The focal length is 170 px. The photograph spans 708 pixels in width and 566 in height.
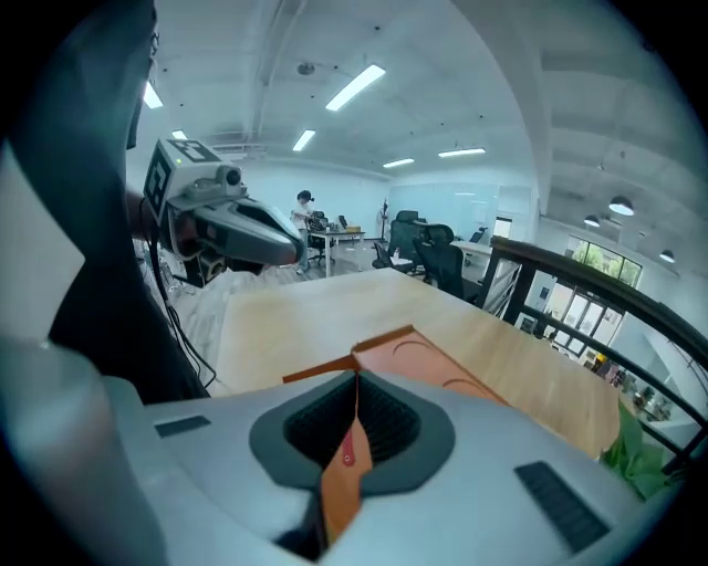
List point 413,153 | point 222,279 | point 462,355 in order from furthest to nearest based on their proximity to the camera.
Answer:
point 413,153, point 222,279, point 462,355

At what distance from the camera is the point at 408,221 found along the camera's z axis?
88.40 inches

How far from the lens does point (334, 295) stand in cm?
61.8

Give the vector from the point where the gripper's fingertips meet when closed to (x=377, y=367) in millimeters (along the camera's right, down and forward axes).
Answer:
(44, 75, 145)

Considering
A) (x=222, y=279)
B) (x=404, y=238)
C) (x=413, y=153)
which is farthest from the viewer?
(x=413, y=153)

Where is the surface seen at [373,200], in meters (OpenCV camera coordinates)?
(0.679, -3.218, 5.700)

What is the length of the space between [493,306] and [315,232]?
266.7 centimetres

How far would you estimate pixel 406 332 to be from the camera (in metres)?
0.322

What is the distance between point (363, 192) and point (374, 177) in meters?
0.776

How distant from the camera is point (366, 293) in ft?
2.130

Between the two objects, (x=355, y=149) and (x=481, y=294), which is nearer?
(x=481, y=294)

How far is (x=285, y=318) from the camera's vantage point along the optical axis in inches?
18.54

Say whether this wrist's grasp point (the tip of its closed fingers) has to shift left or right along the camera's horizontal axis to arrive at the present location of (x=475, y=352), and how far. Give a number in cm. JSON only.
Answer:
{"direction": "right", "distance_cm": 31.5}

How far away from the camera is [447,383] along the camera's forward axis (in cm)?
21.7

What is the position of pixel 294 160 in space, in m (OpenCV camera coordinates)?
(-1.771, -3.759, 4.067)

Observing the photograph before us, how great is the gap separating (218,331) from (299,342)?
170.3cm

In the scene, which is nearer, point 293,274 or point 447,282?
point 447,282

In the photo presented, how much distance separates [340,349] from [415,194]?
20.495 ft

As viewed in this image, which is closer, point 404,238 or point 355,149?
point 404,238

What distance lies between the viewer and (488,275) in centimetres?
62.2

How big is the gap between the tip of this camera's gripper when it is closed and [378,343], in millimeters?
200

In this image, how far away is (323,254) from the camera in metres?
3.748

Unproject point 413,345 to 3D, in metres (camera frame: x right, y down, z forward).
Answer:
(0.109, 0.108, 0.294)

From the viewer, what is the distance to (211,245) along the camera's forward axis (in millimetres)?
127

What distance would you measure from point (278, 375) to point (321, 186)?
18.570ft

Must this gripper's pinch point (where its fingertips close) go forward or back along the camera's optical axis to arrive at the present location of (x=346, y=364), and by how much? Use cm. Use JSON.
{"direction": "forward", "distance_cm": 17.5}

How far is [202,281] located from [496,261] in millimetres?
895
